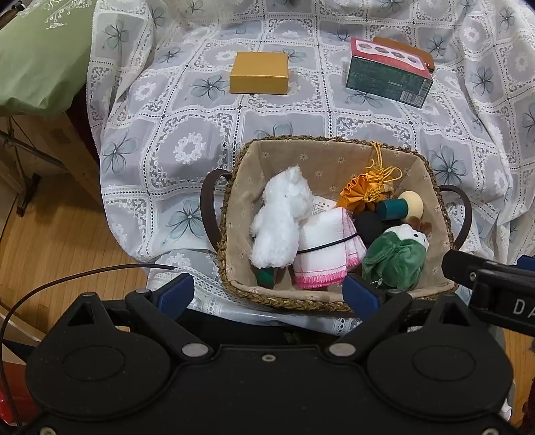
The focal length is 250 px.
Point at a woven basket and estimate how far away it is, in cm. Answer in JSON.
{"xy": [268, 303], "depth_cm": 19.8}
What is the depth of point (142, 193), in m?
0.317
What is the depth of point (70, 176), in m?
1.061
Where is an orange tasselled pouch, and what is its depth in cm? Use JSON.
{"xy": [363, 191], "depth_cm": 26.1}
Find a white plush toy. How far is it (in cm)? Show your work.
Position in the image: (281, 221)
Endpoints: (263, 267), (299, 167)
Span in the image = sqrt((299 - 263)^2 + (267 - 167)^2) = 106 px
Physical span: about 11.2 cm
Depth = focal length * physical span / span in the image = 250 * 11.2 / 106 = 26.4 cm
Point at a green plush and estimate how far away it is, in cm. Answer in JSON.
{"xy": [395, 259], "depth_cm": 21.8}
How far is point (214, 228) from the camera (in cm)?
21.9
